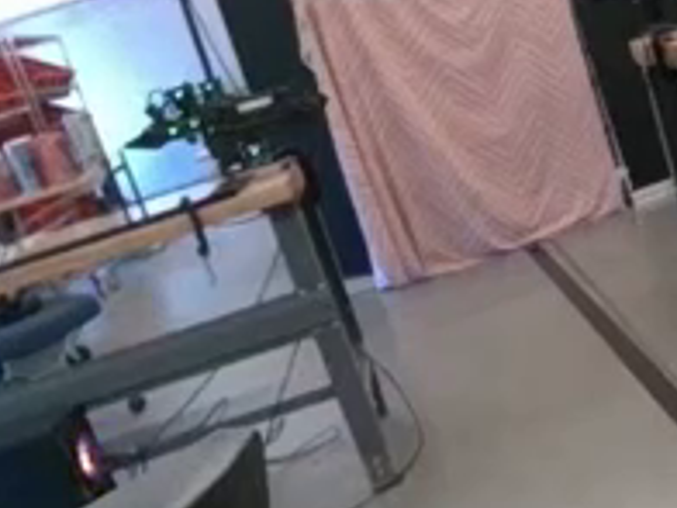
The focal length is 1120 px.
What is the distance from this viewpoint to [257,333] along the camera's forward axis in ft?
9.772

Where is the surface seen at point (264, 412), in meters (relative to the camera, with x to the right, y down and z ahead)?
(-0.192, 0.450, 3.248)

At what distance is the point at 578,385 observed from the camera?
3.168 meters

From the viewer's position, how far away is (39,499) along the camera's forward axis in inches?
111.69

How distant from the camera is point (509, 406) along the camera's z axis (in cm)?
320.3

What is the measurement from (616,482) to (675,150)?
1517 millimetres

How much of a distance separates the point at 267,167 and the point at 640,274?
63.57 inches

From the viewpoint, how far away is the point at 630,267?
161.50 inches

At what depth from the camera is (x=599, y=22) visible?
473.4cm

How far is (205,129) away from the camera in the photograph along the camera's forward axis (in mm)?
3173

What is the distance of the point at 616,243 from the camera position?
4.473 m

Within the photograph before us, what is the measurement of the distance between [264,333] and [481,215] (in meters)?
2.187

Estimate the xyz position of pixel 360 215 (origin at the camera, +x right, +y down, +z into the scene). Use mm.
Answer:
(121, -162, 4927)

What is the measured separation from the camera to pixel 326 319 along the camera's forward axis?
3.002m

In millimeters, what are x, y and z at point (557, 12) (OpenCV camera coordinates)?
(961, -1047, 4821)
